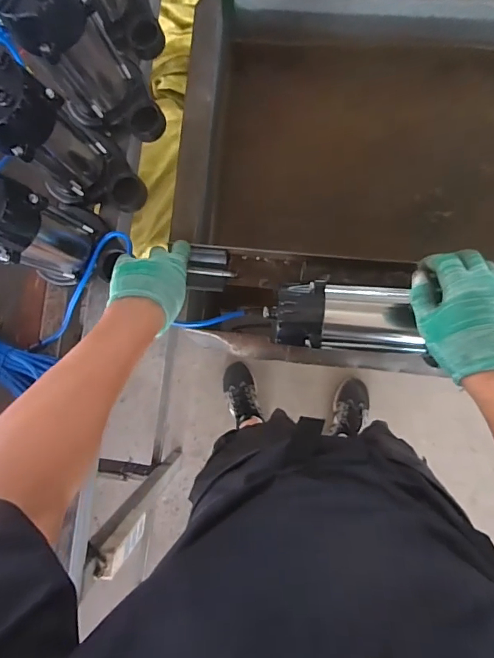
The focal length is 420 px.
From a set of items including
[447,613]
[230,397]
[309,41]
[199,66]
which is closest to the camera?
[447,613]

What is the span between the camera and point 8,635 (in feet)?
0.77

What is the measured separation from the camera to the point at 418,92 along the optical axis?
28.95 inches

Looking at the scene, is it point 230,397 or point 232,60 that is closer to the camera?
point 232,60

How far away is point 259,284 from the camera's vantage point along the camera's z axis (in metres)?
0.64

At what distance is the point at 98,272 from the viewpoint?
0.62 meters

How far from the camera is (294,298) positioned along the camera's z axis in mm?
542

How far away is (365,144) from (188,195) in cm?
37.8

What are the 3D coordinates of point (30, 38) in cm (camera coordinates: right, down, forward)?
(-25.1, -33.8, 46.6)

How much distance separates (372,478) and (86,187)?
0.55 m

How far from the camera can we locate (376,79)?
2.439 ft

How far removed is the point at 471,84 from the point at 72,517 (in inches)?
38.11

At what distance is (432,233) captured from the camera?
0.84m

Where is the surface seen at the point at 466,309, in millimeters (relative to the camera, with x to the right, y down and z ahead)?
(212, -21, 413)

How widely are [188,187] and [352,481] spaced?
0.48m

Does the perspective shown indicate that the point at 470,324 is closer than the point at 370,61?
Yes

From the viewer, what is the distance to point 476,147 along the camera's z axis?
786 millimetres

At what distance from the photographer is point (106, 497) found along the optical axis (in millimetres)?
1219

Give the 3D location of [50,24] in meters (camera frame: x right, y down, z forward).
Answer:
(-0.217, -0.338, 0.445)

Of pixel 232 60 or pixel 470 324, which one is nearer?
pixel 470 324

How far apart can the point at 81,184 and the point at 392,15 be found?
576 mm

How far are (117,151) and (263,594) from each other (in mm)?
602

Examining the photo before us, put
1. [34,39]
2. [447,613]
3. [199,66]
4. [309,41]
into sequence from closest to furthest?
[447,613] < [34,39] < [199,66] < [309,41]
